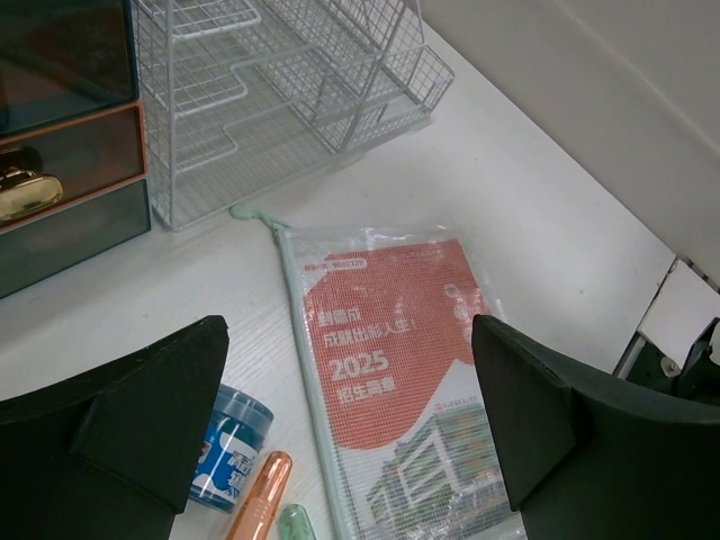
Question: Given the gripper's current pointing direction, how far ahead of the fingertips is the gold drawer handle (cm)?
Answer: The axial distance from the jaws to the gold drawer handle is 12.2 cm.

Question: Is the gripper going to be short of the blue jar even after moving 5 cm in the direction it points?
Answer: No.

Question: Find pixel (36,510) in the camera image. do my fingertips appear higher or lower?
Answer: The fingertips are higher in the camera image.

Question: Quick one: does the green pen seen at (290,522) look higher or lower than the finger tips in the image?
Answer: The green pen seen at (290,522) is lower in the image.

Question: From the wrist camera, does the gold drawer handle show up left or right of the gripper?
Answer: With the gripper as reference, the gold drawer handle sits to the left.

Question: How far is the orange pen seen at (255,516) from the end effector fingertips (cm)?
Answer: Distance from the fingertips to the orange pen seen at (255,516): 24.4 cm.

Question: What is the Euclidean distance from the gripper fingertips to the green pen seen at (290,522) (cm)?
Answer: The separation between the fingertips and the green pen seen at (290,522) measures 25.4 cm.

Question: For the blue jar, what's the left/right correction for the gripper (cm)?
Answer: The lateral shift required before the jaws line up with the blue jar is 7.9 cm to the left.

